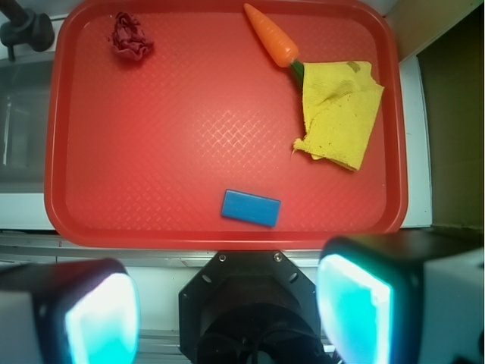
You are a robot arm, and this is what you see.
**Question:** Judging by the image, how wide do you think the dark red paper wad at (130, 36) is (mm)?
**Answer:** It measures about 37 millimetres.

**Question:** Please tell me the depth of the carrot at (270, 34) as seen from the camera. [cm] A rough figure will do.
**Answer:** Estimated at 28 centimetres.

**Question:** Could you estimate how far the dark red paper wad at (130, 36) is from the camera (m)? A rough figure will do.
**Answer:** 0.26 metres.

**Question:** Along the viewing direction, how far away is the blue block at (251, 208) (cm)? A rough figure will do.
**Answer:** About 28 centimetres.

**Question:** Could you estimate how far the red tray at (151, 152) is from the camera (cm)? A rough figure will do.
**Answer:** About 29 centimetres from the camera.

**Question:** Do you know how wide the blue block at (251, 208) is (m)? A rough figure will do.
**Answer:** Somewhere near 0.03 metres.

